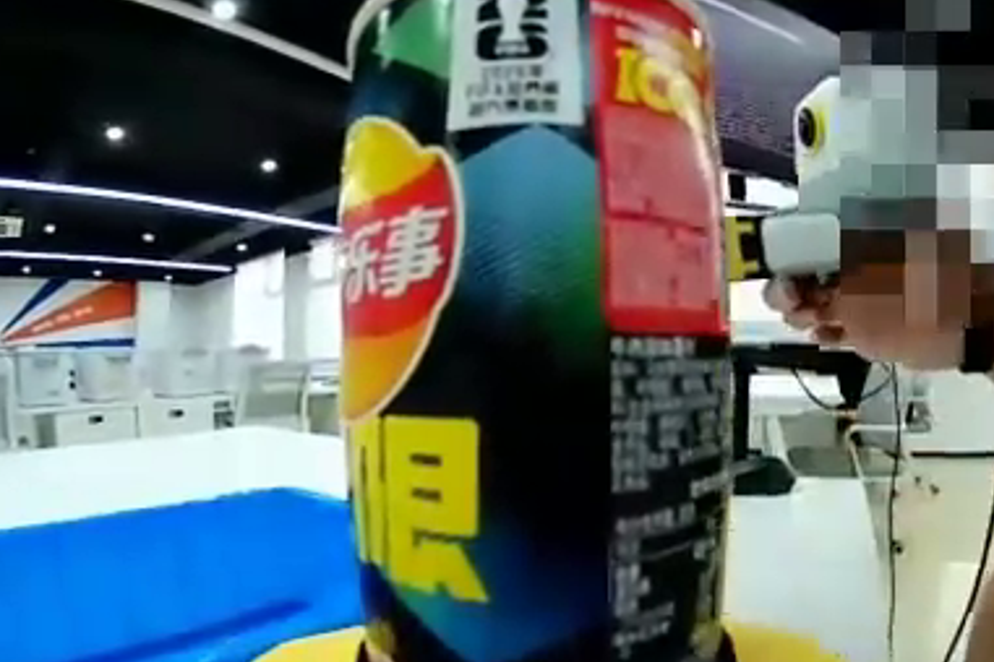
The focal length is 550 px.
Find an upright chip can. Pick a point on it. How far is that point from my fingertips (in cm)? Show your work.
Where the fingertips would meet: at (534, 582), depth ~ 12.4 cm
Upright chip can: at (541, 441), depth ~ 6.7 cm
Ahead = object depth - fingertip depth = 6.7 - 12.4 = -5.7 cm
Right of the fingertips ~ 0.2 cm
Down from the fingertips ~ -4.2 cm
Distance = sqrt(ahead**2 + right**2 + down**2) = sqrt((-5.7)**2 + 0.2**2 + (-4.2)**2) = 7.1 cm
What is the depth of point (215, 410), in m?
2.23
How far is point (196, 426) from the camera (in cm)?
211.9
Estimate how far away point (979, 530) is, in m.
1.98
